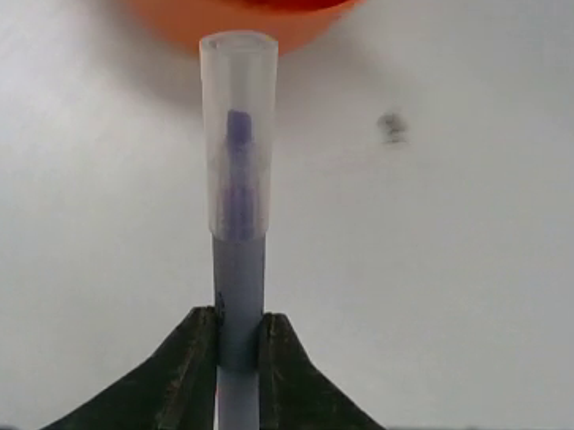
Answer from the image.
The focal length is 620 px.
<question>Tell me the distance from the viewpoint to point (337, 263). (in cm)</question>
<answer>Approximately 36.9 cm</answer>
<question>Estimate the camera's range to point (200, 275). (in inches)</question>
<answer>Approximately 13.3 in</answer>
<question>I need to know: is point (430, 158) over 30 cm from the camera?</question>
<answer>Yes</answer>
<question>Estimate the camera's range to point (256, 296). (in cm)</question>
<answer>Approximately 14.3 cm</answer>
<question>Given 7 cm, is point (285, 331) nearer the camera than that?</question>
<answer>No</answer>
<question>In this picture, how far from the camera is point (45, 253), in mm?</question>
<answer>Approximately 310 mm</answer>
